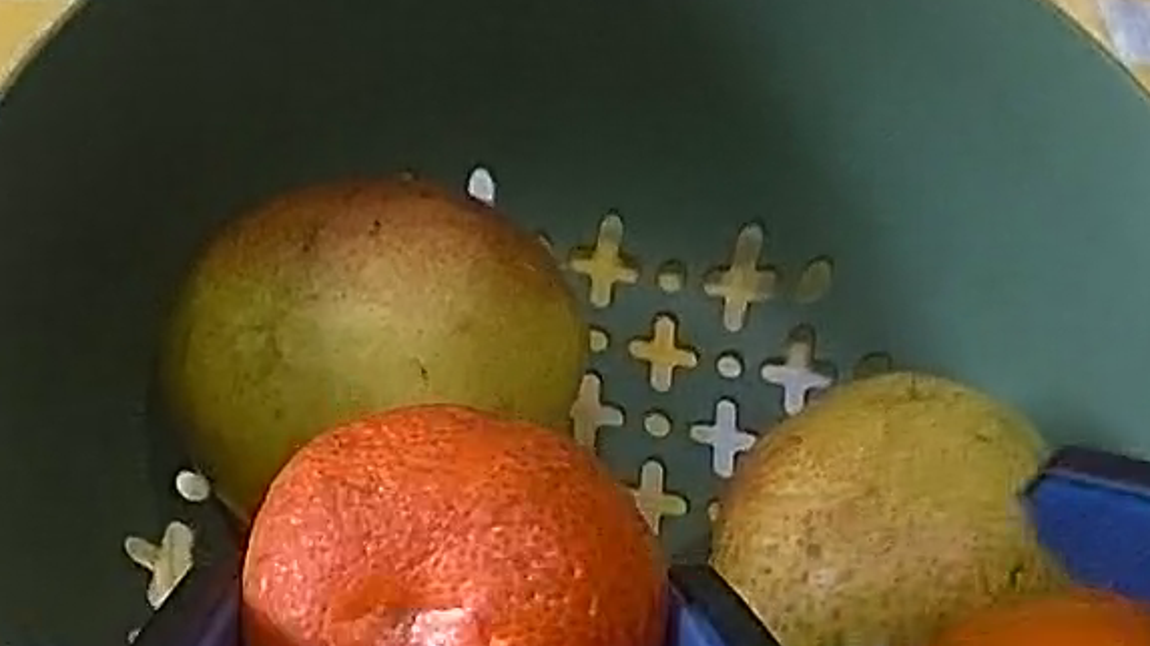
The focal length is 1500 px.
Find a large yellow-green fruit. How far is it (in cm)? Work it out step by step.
Position in the image: (332, 305)
Edge pixels: (163, 381), (563, 271)
Size in pixels = √((563 − 163)² + (381 − 271)²) = 415 px
Actual size ≈ 6.2 cm
Depth = focal length × actual size / size in pixels = 1500 × 6.2 / 415 = 22.4 cm
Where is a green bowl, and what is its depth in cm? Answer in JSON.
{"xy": [799, 133], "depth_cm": 27.3}
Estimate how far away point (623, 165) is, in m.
0.28
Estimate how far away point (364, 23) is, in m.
0.25
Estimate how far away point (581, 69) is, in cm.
27.1
